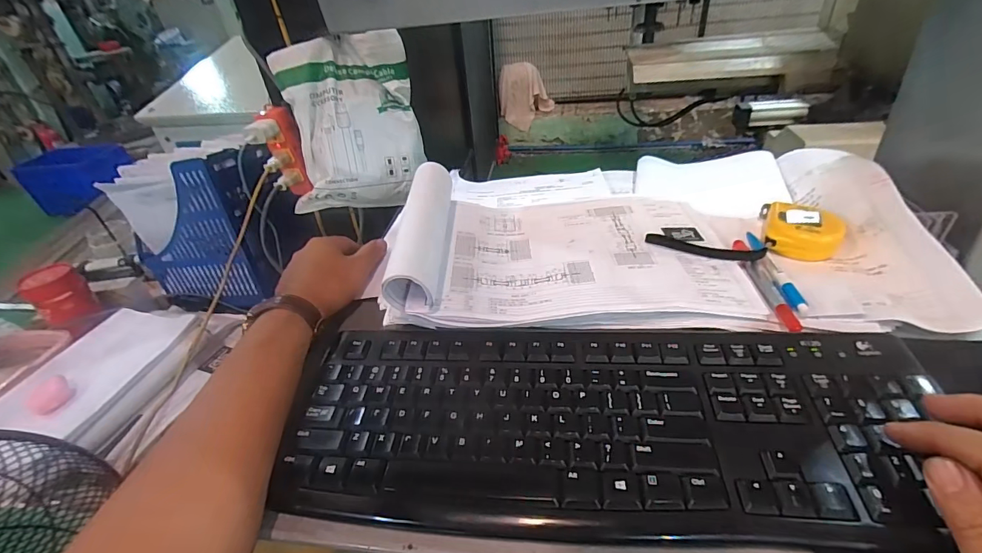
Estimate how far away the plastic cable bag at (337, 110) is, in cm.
67.2
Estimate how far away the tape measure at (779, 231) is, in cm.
42.2
